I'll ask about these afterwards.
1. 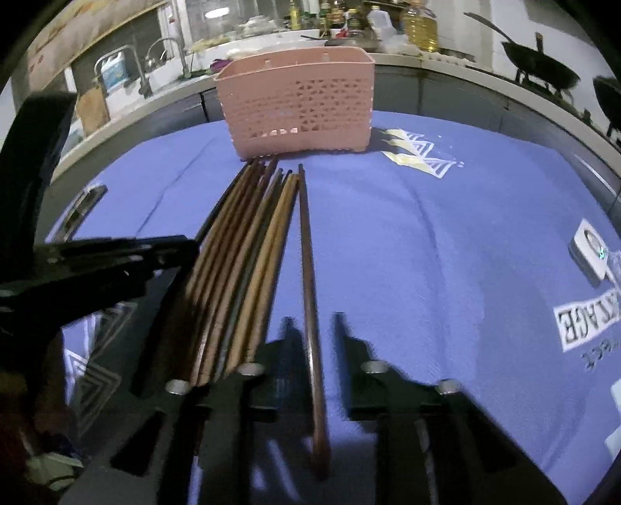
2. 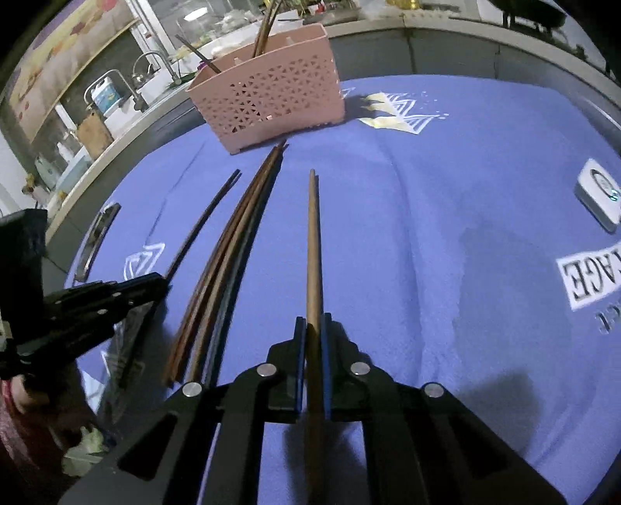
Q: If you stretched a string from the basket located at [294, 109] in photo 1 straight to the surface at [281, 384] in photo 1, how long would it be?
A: ~23.8 cm
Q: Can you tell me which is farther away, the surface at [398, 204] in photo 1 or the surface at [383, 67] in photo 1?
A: The surface at [383, 67] in photo 1
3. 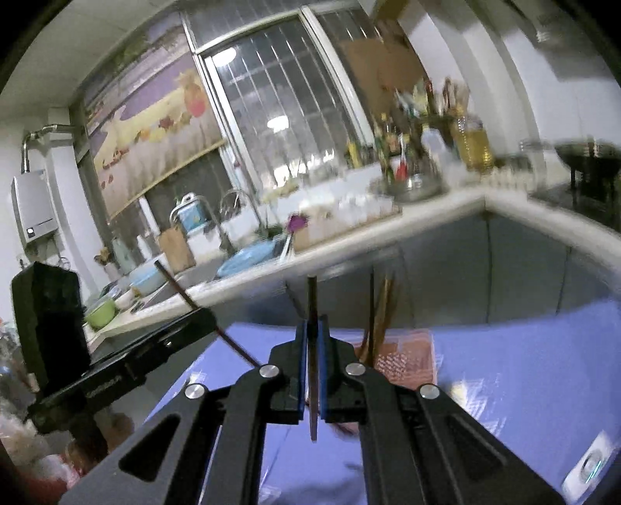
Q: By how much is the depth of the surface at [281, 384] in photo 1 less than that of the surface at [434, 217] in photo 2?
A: 6.4 cm
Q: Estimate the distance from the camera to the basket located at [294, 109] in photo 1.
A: ~20.4 cm
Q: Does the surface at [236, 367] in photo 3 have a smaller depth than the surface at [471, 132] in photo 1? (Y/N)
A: N
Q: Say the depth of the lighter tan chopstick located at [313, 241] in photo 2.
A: ~15.2 cm
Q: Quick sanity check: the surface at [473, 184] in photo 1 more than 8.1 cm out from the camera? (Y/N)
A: Y
